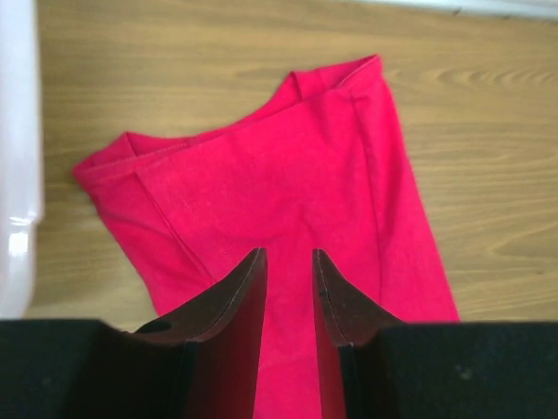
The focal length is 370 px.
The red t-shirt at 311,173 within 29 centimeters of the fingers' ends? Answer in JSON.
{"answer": true}
